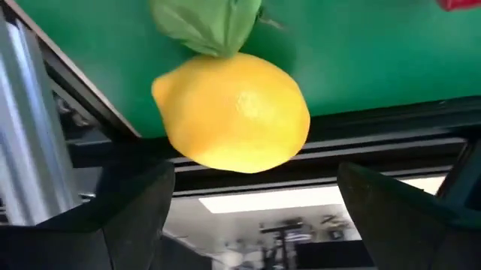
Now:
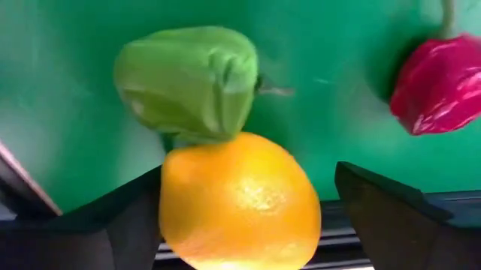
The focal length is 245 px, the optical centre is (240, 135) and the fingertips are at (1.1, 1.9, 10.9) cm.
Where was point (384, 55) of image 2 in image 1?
out of view
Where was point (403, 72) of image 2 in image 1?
out of view
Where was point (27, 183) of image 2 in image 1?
[112, 112]
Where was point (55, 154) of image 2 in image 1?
[126, 86]
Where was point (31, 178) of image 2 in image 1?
[114, 108]
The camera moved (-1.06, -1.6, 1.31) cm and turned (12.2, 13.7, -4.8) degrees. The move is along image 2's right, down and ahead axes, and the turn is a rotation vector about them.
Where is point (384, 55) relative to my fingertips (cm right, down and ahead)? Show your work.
In image 1: out of view, so can't triangulate
Depth: about 9.3 cm
Right of the camera: about 5.6 cm
Down from the camera: about -3.1 cm
Offset = (right, down, depth) - fingertips = (5.6, -3.1, 9.3) - (1.1, 1.9, 10.9) = (4.5, -5.0, -1.6) cm
Between the fingers? no
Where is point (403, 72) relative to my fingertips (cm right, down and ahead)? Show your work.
In image 1: out of view, so can't triangulate
Depth: about 9.1 cm
Right of the camera: about 6.2 cm
Down from the camera: about -2.4 cm
Offset = (right, down, depth) - fingertips = (6.2, -2.4, 9.1) - (1.1, 1.9, 10.9) = (5.1, -4.3, -1.8) cm
Between the fingers? no
